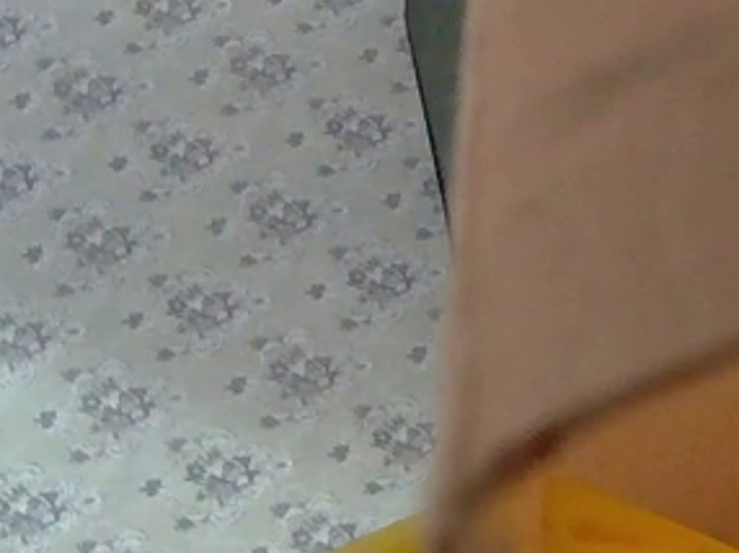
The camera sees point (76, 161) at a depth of 77 centimetres.
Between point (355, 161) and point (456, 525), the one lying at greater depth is point (355, 161).
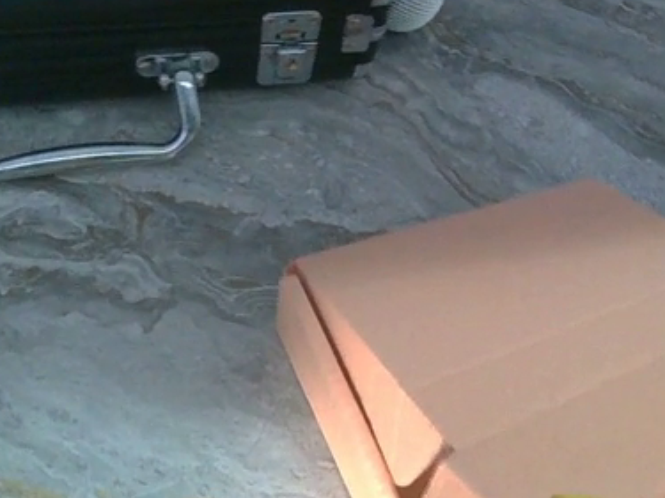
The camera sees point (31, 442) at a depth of 24 centimetres.
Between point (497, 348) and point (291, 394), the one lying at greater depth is point (291, 394).
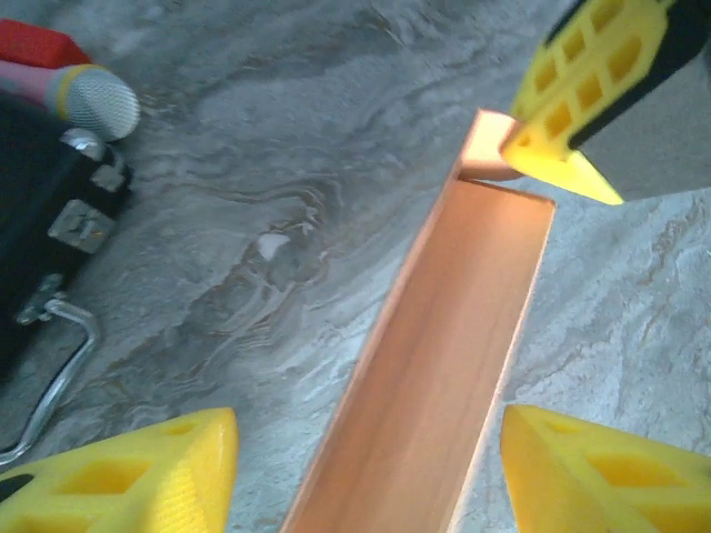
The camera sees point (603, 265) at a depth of 28 centimetres.
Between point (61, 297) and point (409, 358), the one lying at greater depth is point (61, 297).
